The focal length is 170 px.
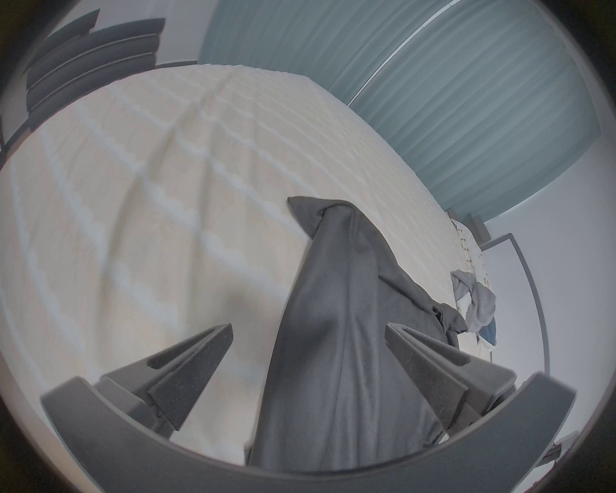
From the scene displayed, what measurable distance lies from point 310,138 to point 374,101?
44.49 inches

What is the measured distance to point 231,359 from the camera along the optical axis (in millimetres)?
107

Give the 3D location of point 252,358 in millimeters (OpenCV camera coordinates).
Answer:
(-44, 91, 116)

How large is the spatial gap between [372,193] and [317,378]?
366 millimetres

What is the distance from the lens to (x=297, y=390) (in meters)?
0.114

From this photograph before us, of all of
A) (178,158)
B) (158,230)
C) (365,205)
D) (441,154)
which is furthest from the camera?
(441,154)

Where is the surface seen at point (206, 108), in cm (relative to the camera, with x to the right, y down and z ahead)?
(-16.5, -22.5, 19.7)

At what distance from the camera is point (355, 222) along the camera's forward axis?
0.208m

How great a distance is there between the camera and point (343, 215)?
0.196 m

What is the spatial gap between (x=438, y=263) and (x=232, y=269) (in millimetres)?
572

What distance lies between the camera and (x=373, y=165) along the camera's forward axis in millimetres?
462

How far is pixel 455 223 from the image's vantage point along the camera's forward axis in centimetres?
106.4

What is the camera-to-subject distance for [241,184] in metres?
0.179

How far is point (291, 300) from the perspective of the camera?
148 millimetres

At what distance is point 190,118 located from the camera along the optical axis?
0.567ft

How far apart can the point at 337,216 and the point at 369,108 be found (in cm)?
133.0

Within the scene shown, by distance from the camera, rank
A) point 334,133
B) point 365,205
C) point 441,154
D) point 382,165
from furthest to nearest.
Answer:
point 441,154
point 382,165
point 334,133
point 365,205

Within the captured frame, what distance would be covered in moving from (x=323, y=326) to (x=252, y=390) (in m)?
0.085

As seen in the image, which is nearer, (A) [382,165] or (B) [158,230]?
(B) [158,230]

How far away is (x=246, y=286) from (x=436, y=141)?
61.41 inches

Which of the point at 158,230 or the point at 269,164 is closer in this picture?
the point at 158,230

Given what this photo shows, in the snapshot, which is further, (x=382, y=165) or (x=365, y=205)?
(x=382, y=165)

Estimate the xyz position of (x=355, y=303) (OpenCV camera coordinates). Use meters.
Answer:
(0.057, 0.067, 0.185)
